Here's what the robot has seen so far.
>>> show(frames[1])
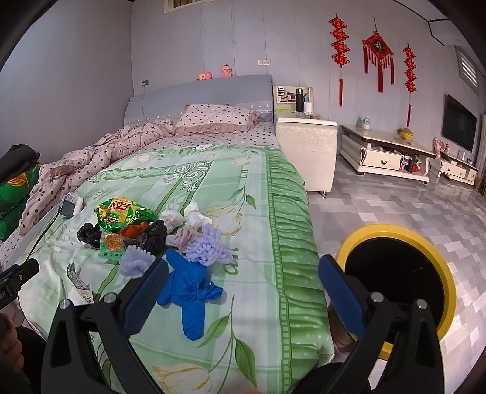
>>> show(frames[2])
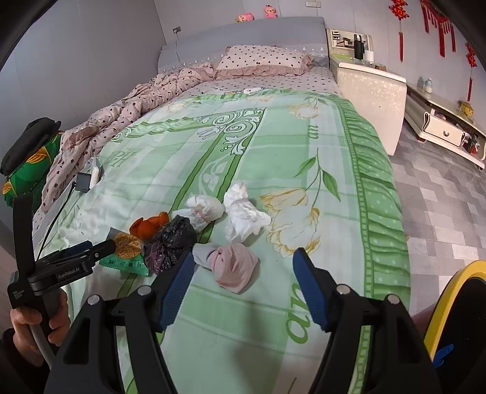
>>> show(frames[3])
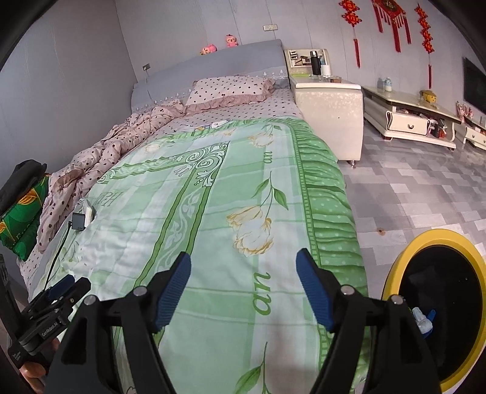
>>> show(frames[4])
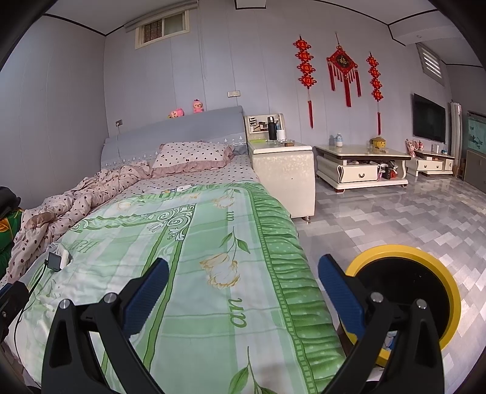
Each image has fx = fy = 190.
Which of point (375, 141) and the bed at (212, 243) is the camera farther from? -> point (375, 141)
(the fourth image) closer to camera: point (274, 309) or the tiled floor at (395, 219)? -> point (274, 309)
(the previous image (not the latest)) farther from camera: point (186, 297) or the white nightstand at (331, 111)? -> white nightstand at (331, 111)
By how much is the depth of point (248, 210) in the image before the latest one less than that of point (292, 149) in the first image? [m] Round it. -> 0.9
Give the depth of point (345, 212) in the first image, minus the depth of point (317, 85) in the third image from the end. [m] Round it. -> 0.4
